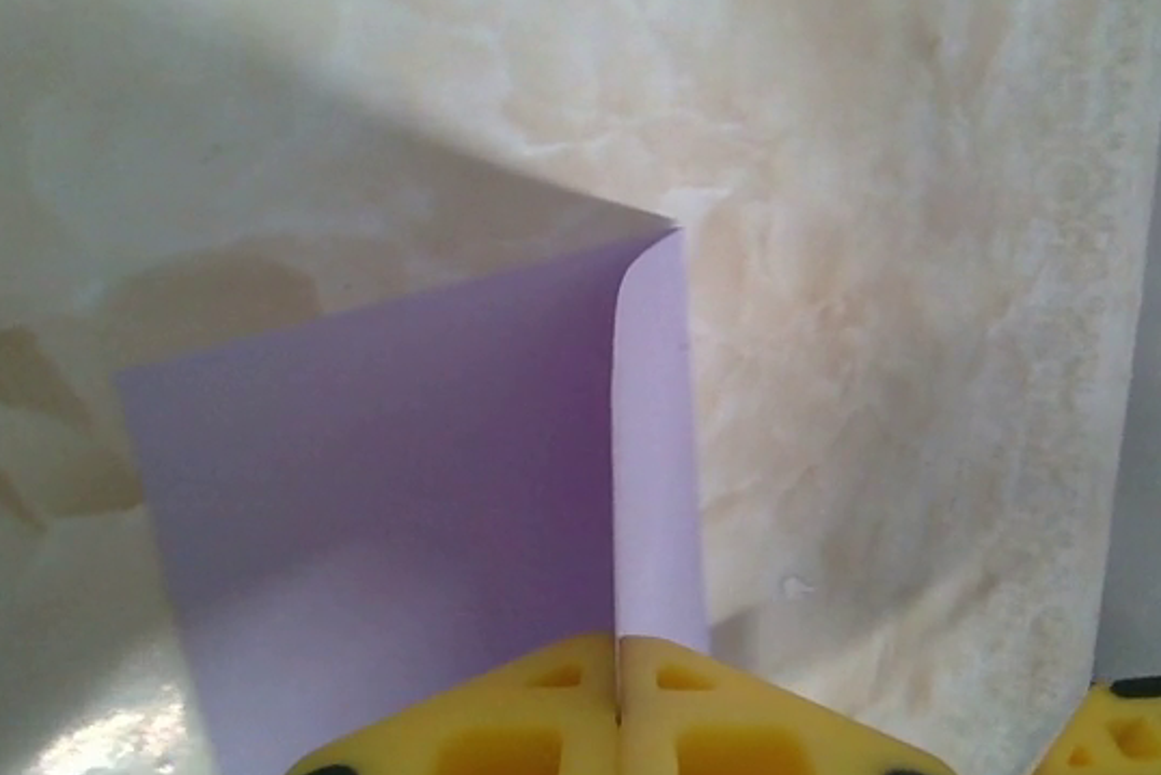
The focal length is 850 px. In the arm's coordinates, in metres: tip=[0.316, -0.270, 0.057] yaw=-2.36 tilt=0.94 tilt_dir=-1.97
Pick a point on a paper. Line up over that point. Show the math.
Paper: at (417, 491)
Spot straight below the gripper: (393, 589)
Offset right in the picture ≈ 0.004 m
Offset up in the picture ≈ 0.013 m
Picture right, in the arm's axes = (cos(yaw), sin(yaw)) = (cos(-2.36), sin(-2.36)) = (-0.710, -0.704)
Picture up, in the arm's axes = (-sin(yaw), cos(yaw)) = (0.704, -0.710)
Move = offset right × picture right + offset up × picture up = 0.004 × (-0.710, -0.704) + 0.013 × (0.704, -0.710) = (0.006, -0.012) m
New position = tip + move = (0.316, -0.270) + (0.006, -0.012) = (0.322, -0.282) m
Length of the move = √(0.006² + (-0.012)²) = 0.013 m
Already lined up (within 0.02 m)? 0.013 < 0.02, so yes
